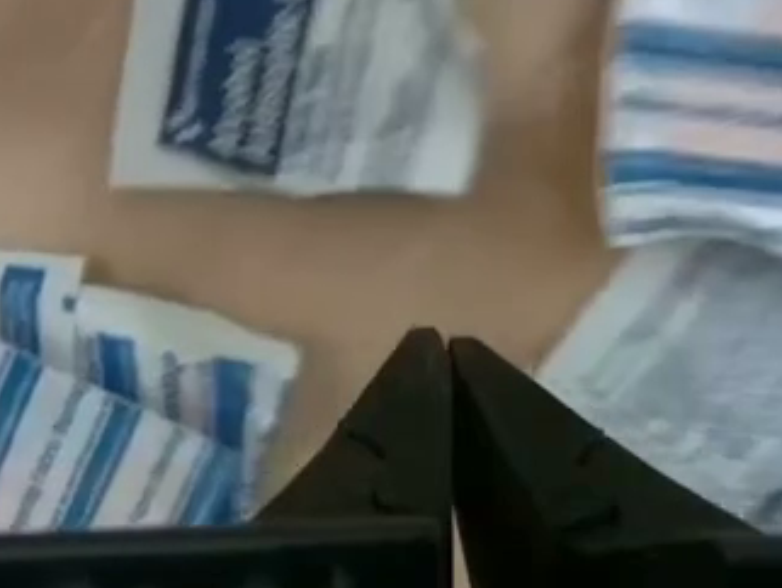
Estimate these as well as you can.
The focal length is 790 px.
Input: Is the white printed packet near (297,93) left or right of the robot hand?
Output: left
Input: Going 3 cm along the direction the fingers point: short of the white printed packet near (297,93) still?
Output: no
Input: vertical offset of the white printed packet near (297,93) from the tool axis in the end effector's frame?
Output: up: 3.6 cm
